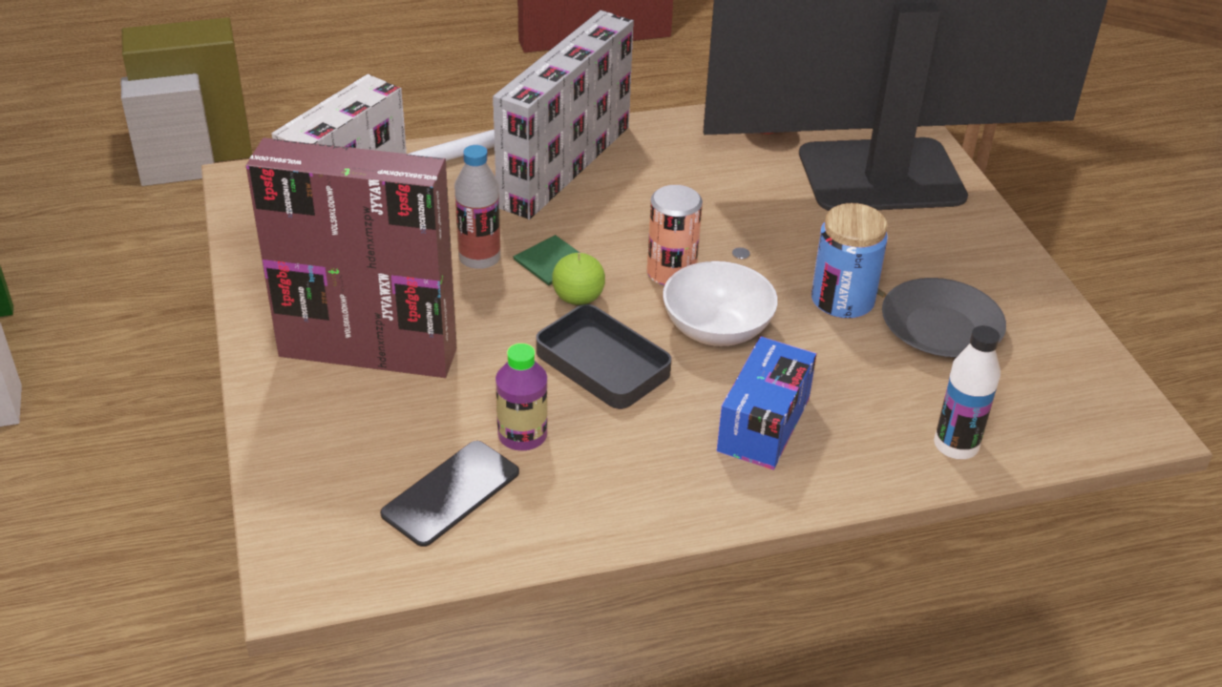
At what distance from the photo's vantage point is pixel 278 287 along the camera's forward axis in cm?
164.7

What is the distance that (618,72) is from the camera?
2.030m

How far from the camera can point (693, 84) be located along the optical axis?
13.002 ft

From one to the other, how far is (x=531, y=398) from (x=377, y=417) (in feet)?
0.674

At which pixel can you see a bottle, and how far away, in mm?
(521, 400), 1560 mm

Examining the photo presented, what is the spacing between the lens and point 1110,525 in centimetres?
275.3

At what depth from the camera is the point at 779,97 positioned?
6.364 feet

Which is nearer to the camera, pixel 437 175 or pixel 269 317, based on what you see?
pixel 437 175

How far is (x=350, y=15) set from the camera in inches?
165.66

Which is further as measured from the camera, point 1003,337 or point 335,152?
point 1003,337

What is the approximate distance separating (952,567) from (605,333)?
1.189 metres

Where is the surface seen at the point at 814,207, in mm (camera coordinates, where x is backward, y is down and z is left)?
(-1990, -192, -288)

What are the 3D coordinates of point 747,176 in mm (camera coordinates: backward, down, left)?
(-2042, -242, -199)

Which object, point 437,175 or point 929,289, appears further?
point 929,289

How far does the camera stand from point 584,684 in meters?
2.440

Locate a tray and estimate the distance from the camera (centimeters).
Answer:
[603, 356], 173.5 centimeters

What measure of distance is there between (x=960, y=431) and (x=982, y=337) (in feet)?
0.414

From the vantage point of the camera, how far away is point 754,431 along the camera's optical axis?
5.166 feet

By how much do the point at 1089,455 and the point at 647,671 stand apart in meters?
1.064
